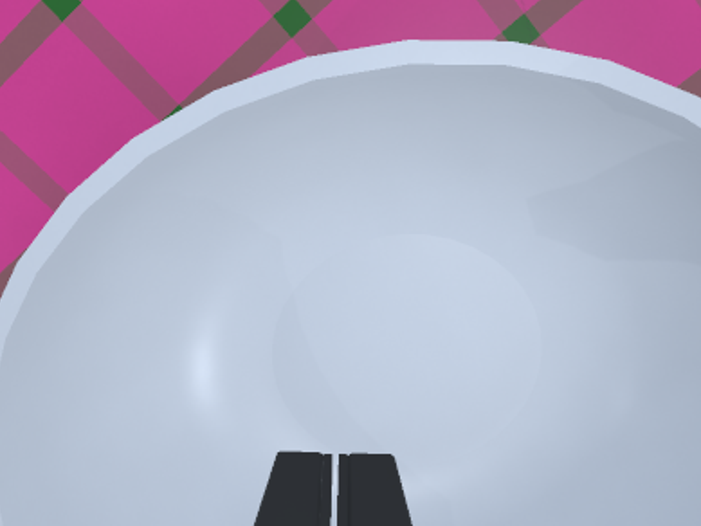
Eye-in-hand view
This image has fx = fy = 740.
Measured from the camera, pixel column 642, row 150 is 117 millimeters away.
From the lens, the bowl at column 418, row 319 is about 160 millimeters away.
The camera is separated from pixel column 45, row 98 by 145 millimeters.
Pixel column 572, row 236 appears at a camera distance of 147 millimeters.
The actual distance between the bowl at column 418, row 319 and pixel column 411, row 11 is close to 64 millimeters.
